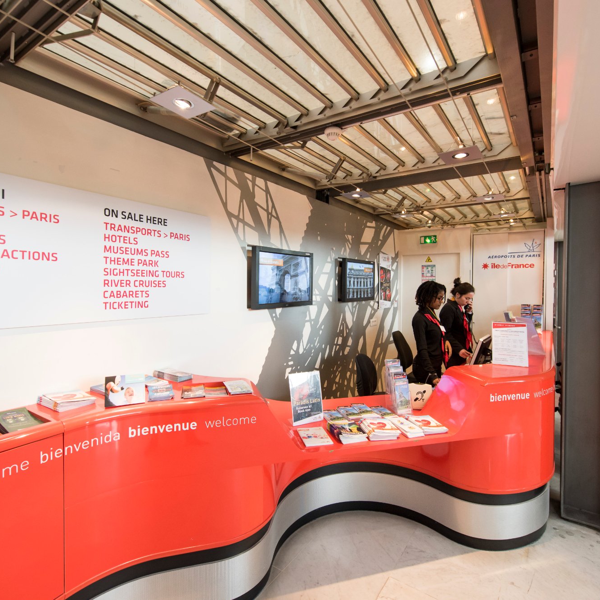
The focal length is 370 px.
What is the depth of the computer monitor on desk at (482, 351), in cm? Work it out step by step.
Edge pixels: (484, 336), (484, 364)
True size: about 25.5 cm
Size in pixels = 364 - 336 = 28 px
Depth = focal length * true size / size in pixels = 370 * 25.5 / 28 = 337.0 cm
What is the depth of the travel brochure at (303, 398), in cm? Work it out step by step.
Edge pixels: (303, 372), (308, 423)
True size: about 31.7 cm
Size in pixels = sqrt((308 - 303)^2 + (423 - 372)^2) = 51 px
Depth = focal length * true size / size in pixels = 370 * 31.7 / 51 = 230.0 cm
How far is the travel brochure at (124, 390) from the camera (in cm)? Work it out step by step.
Edge pixels: (104, 390), (145, 390)
True size: about 21.6 cm
Size in pixels = 145 - 104 = 41 px
Depth = focal length * true size / size in pixels = 370 * 21.6 / 41 = 194.9 cm
